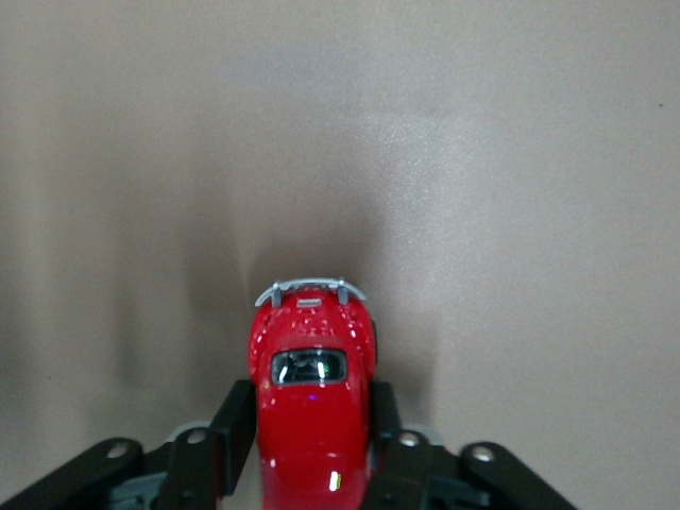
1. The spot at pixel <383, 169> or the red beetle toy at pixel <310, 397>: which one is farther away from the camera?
spot at pixel <383, 169>
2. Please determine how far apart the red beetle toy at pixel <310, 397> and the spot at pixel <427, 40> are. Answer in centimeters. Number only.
12.9
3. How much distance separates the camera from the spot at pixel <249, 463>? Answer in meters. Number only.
0.167
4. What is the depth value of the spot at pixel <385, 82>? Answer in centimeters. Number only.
14.8
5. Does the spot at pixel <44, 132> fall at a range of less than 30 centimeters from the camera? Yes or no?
yes
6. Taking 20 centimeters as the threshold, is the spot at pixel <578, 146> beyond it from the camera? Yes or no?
no
